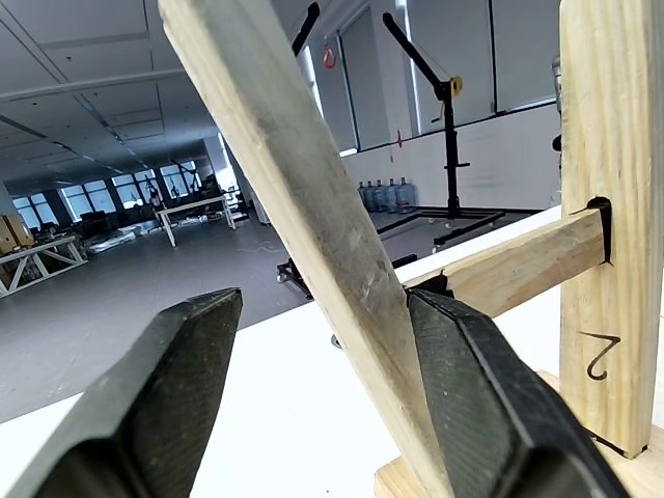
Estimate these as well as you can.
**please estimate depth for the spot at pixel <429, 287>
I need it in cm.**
Around 10.8 cm.

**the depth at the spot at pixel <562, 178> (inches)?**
Depth: 6.3 in.

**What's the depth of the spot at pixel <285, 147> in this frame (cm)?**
Roughly 7.5 cm from the viewpoint.

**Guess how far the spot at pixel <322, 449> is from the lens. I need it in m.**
0.228 m, roughly.

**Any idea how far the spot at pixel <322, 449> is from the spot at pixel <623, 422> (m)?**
They're about 0.176 m apart.

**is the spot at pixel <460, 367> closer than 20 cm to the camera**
Yes

